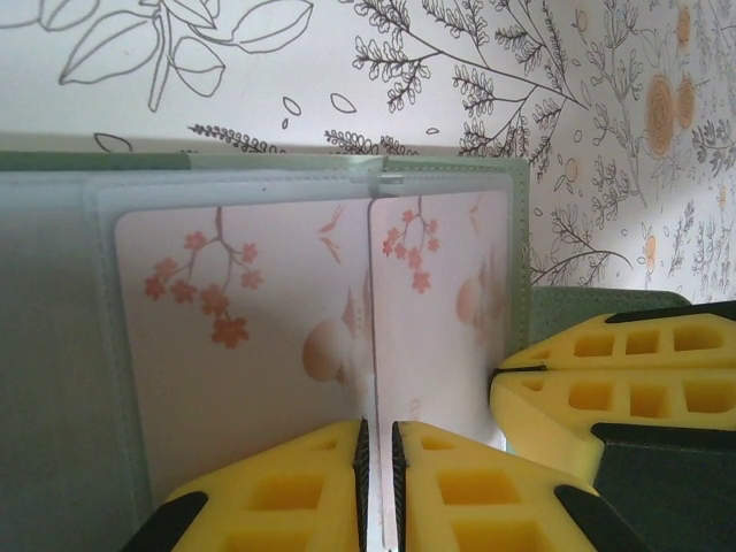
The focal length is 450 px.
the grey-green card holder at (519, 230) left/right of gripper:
right
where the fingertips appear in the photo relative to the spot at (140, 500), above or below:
above
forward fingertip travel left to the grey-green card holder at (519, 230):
67 mm
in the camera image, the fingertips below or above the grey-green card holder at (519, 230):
below
